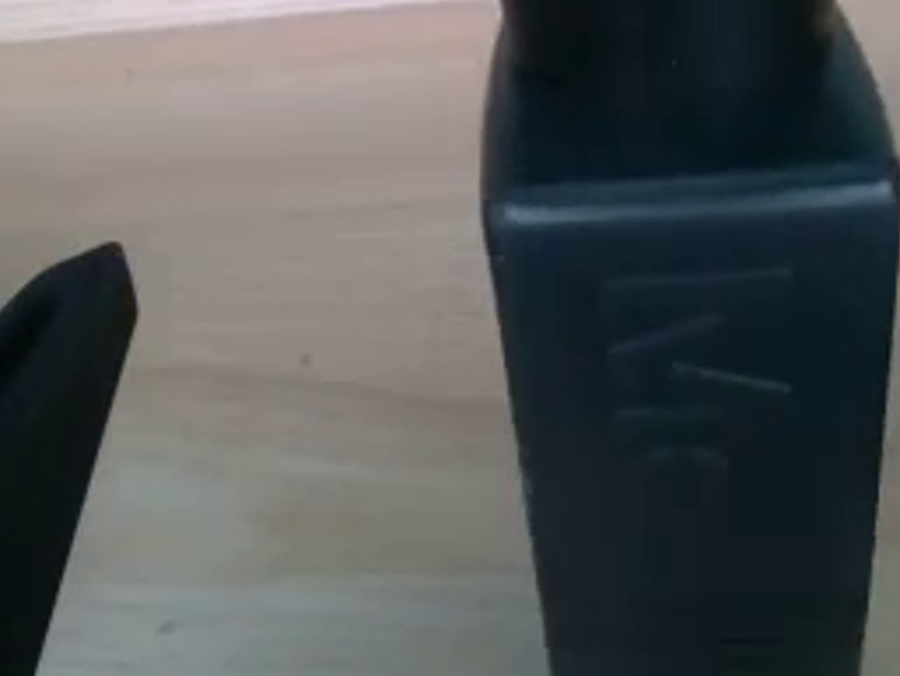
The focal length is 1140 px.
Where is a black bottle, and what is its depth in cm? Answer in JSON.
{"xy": [688, 397], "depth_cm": 9.5}
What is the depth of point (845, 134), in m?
0.086
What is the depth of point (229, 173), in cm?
33.2
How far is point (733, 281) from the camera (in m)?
0.088
